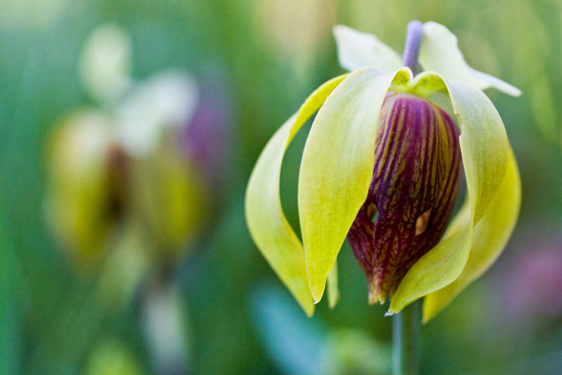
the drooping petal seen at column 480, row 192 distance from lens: 15.0 cm
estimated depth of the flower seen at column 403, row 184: 16.1 cm
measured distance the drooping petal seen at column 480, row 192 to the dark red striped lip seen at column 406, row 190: 1.5 cm
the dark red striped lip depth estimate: 16.1 cm
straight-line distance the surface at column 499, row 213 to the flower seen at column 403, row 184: 2.2 cm
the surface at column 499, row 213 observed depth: 17.1 cm
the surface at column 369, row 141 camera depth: 14.6 cm
